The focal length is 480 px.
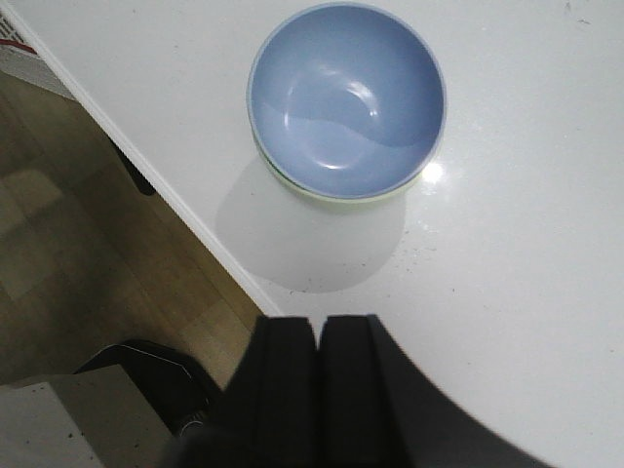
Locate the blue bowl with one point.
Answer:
(346, 97)

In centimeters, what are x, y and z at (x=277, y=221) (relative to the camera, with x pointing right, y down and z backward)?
(-2.4, -0.1, -36.9)

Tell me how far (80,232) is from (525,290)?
1.124 m

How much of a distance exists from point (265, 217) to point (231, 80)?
136 millimetres

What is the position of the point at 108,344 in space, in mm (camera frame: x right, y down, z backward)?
(-453, 276, -1095)

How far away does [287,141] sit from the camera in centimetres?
36.2

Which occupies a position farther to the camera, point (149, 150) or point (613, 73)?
point (613, 73)

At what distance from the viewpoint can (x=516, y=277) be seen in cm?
35.1

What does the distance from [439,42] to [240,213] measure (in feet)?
0.795

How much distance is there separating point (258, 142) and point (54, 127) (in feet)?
4.014

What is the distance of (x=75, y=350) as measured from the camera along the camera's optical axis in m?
1.091

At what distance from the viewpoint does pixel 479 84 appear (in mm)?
421

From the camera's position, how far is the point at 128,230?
1.204 meters

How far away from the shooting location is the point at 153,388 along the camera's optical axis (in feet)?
3.065

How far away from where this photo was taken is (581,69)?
0.428 meters

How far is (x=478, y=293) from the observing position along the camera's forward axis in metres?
0.346

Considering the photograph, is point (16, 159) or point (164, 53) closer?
point (164, 53)

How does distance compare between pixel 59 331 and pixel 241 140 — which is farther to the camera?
pixel 59 331
